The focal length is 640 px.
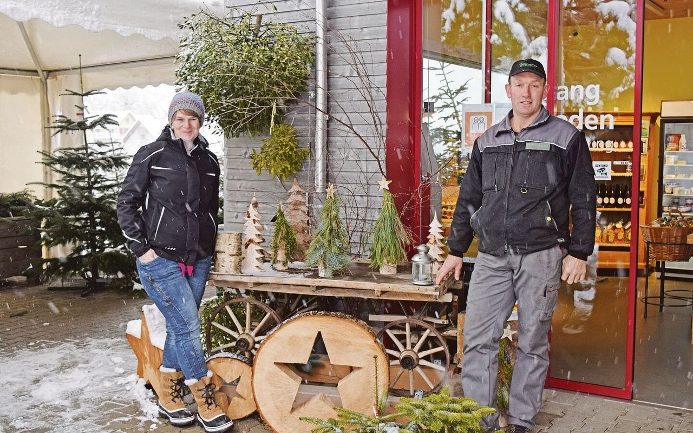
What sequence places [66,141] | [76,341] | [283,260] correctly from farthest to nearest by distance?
1. [66,141]
2. [76,341]
3. [283,260]

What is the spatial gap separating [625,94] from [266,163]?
281 cm

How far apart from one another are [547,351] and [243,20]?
3.63 metres

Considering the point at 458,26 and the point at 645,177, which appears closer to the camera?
the point at 458,26

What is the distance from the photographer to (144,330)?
4660 mm

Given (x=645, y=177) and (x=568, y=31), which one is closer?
(x=568, y=31)

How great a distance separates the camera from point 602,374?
4.61 metres

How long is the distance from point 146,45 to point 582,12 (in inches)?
218

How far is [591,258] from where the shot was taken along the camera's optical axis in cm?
459

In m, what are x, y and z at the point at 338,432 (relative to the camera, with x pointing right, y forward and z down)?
(-0.03, 2.61, 0.88)

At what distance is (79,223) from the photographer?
891cm

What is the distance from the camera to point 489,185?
3.79 meters

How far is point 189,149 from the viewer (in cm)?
418

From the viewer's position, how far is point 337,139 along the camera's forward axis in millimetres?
5449

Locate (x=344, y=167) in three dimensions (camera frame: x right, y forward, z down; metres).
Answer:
(-0.02, 5.41, -0.42)

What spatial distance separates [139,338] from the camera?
15.6 ft

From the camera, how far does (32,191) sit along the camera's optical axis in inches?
372

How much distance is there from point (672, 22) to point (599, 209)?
26.0 ft

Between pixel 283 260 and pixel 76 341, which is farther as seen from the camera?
pixel 76 341

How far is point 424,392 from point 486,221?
54.9 inches

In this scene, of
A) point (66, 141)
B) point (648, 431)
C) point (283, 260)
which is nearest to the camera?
point (648, 431)

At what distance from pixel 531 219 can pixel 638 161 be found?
1.25m

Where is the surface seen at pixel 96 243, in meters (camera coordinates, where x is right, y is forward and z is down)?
(-3.30, 8.38, 0.35)
